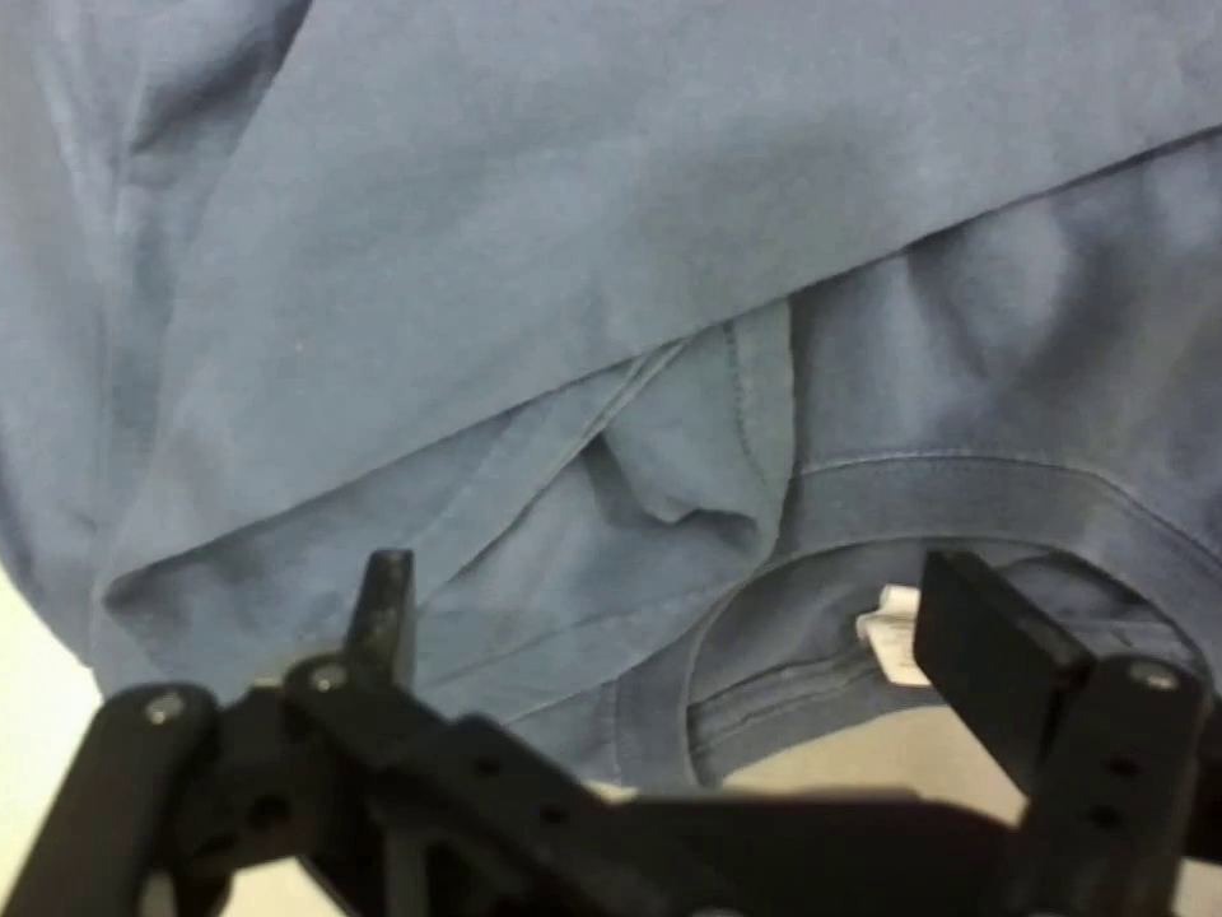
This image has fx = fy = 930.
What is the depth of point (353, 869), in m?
0.112
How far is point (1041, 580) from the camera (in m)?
0.245
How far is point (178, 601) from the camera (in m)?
0.236
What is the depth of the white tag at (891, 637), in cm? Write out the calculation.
Real span: about 2.5 cm
Edge pixels: (885, 588), (897, 685)
Span in the image = sqrt((897 - 885)^2 + (685 - 588)^2) = 98 px
Depth = focal length * real span / span in the image = 930 * 2.5 / 98 = 23.7 cm
